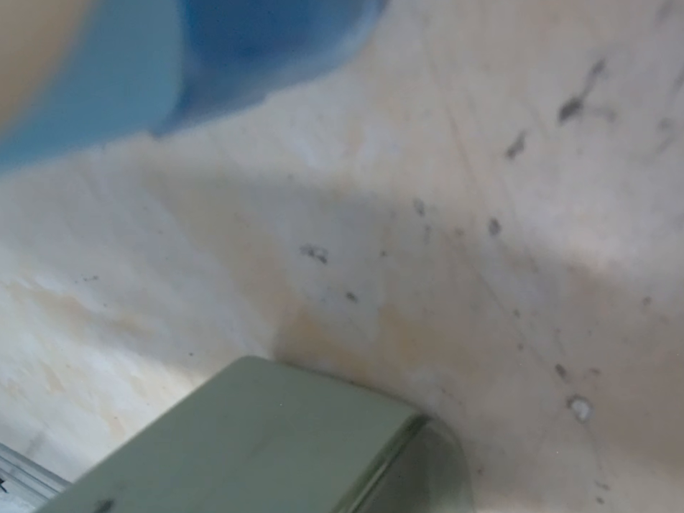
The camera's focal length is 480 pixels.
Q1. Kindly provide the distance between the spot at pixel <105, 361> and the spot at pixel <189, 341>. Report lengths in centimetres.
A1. 6.6 cm

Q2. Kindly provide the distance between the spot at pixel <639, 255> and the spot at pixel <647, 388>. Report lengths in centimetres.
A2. 2.0 cm

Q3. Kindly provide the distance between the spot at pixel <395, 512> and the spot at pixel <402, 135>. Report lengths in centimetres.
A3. 5.9 cm

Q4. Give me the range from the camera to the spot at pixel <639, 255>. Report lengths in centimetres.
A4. 5.6 cm

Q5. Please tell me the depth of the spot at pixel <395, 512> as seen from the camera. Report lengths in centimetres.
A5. 8.2 cm

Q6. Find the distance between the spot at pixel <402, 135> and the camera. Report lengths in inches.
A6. 2.8 in

